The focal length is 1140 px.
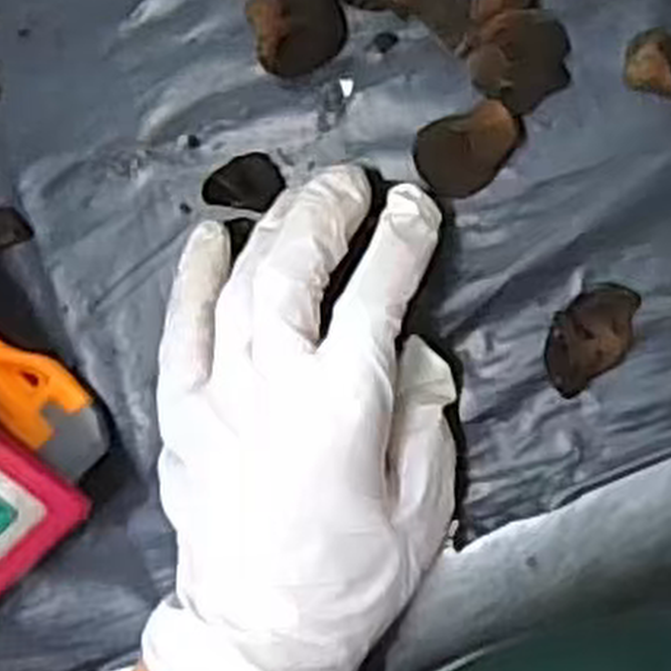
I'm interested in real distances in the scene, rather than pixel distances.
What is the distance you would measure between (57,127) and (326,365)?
15.1 centimetres

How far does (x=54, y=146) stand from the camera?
421 mm

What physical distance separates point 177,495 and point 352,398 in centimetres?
7.3

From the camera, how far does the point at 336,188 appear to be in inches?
14.53

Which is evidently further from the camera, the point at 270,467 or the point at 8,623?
the point at 8,623

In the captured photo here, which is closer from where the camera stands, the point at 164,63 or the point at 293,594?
the point at 293,594

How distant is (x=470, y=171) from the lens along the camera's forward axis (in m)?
0.383

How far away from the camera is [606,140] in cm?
37.9

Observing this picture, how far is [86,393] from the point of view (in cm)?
41.6

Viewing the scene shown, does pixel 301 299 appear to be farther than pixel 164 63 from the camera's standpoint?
No

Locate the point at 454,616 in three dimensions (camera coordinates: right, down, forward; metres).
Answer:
(0.041, 0.092, 0.402)

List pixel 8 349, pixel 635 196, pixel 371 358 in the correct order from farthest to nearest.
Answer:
pixel 8 349 → pixel 635 196 → pixel 371 358

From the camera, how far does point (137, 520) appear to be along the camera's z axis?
42.4cm

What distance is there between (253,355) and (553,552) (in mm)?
124

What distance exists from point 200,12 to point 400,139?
0.288 feet

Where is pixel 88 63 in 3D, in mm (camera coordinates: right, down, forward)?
(-92, -101, 415)

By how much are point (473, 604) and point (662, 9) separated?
21.1 centimetres

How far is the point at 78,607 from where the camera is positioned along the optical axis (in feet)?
1.401

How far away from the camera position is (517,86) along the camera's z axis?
1.220ft

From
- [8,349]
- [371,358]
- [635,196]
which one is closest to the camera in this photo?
[371,358]

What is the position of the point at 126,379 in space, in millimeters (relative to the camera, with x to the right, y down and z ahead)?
(-74, 14, 418)

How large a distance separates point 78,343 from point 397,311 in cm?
13.2

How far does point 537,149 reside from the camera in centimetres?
38.4
